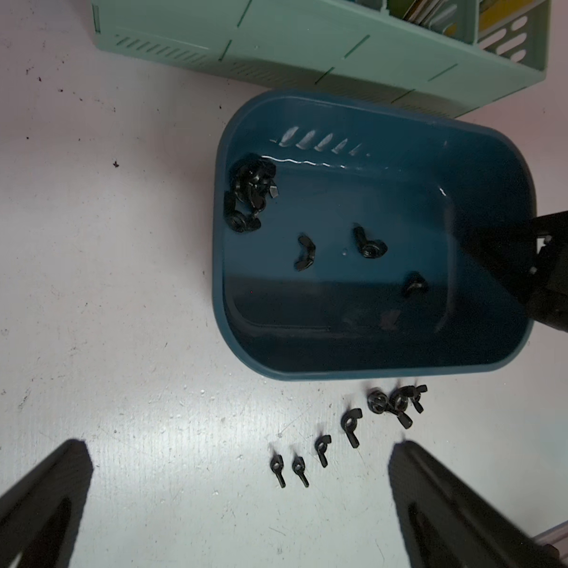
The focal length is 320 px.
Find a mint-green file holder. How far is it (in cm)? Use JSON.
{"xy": [323, 44], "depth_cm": 20.5}
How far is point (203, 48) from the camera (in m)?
0.209
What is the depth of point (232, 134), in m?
0.191
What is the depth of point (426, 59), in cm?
22.0
